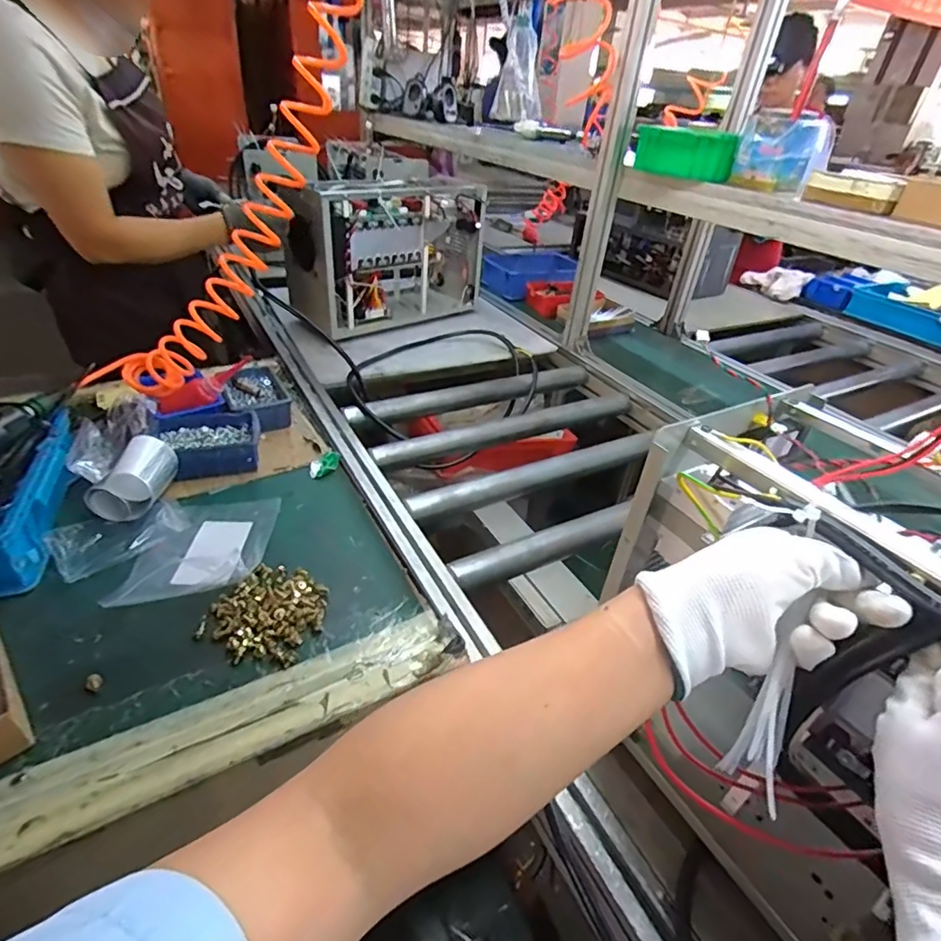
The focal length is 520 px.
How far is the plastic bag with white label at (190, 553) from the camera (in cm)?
61.9
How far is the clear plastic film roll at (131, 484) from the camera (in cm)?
66.5
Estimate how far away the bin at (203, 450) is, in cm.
75.3
